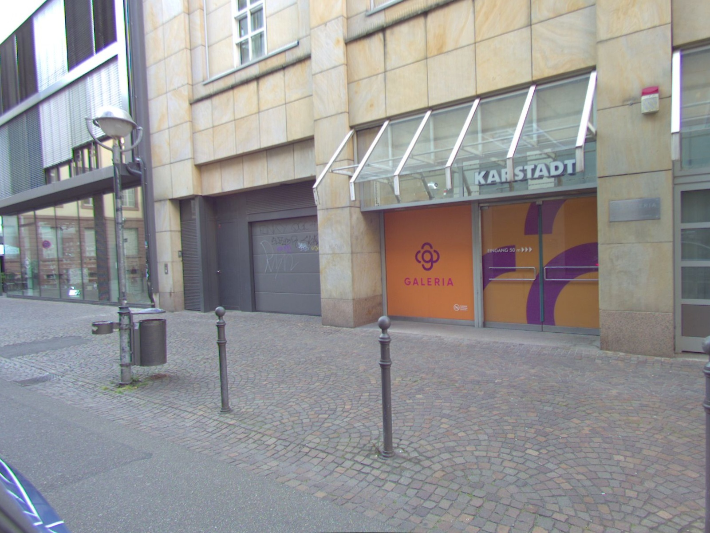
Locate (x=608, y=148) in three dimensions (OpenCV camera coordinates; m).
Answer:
(3.42, -1.55, 5.87)

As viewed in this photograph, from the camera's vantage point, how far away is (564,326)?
7312 mm

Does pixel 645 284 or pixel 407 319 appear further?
pixel 407 319

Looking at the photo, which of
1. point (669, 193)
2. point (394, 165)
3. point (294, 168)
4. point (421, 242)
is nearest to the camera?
point (669, 193)

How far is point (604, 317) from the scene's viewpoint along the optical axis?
6.99 m

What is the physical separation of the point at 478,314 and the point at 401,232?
7.43 feet

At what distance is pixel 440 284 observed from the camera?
867cm

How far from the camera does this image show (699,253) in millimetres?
5721

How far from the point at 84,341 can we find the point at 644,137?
10.2 m

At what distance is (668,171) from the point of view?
5460 millimetres

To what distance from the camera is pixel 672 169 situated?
5443 mm

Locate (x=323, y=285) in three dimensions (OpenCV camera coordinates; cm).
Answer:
(-73, 42, 1026)

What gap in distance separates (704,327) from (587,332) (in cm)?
169

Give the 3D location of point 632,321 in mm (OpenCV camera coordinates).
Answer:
(3699, 714, 5797)

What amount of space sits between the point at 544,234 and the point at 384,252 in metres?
3.28

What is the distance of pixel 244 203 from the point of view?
11.6 metres

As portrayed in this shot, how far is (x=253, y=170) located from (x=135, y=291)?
736cm

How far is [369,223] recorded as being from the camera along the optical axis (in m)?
9.10

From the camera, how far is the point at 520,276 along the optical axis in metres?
7.73

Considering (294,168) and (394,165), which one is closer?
(394,165)

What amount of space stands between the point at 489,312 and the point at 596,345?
2010 mm

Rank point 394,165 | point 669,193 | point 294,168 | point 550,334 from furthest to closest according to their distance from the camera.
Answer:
point 294,168, point 394,165, point 550,334, point 669,193

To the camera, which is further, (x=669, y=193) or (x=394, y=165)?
(x=394, y=165)
